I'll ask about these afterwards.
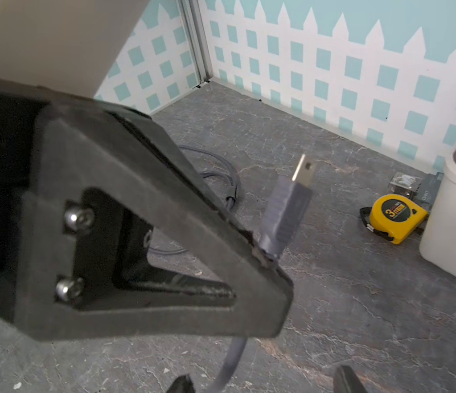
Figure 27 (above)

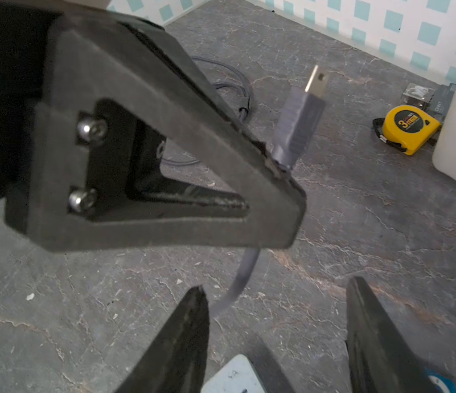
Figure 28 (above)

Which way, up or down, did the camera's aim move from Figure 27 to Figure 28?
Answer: Down
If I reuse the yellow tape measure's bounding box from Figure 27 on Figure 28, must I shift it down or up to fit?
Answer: Up
